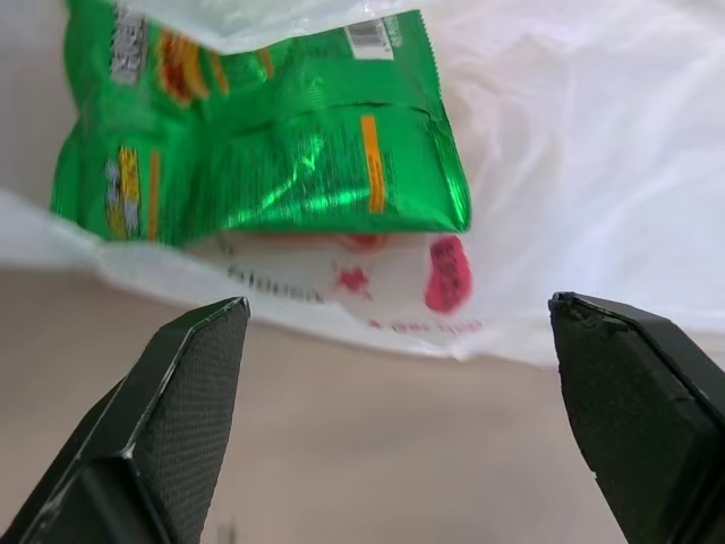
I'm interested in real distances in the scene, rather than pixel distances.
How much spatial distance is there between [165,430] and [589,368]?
0.240 feet

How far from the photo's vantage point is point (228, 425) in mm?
90

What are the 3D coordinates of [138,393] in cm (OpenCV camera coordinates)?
(-3.1, 1.7, 6.2)

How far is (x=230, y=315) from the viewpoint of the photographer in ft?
0.298

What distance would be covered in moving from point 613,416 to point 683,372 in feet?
0.051

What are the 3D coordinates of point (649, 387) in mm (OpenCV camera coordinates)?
(43, 17, 65)

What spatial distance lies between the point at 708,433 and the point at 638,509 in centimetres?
1.9

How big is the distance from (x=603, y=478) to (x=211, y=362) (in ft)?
0.236

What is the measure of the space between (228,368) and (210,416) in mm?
13

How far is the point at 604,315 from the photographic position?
0.259 feet

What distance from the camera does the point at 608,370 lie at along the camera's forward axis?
0.249ft

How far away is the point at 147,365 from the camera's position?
67mm

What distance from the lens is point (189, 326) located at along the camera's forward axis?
0.076 m

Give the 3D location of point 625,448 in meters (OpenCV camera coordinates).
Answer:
(0.043, 0.028, 0.071)

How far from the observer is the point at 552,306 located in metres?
0.101

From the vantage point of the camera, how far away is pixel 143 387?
0.206ft

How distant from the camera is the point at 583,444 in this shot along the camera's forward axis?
0.276 ft
